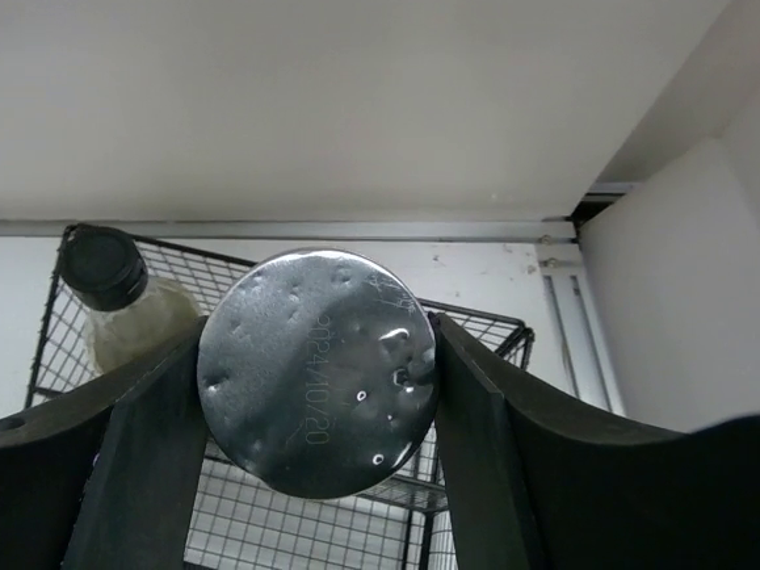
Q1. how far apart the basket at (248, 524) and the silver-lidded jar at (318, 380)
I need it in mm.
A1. 362 millimeters

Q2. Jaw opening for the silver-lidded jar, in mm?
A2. 54 millimeters

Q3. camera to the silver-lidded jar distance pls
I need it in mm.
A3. 115 millimeters

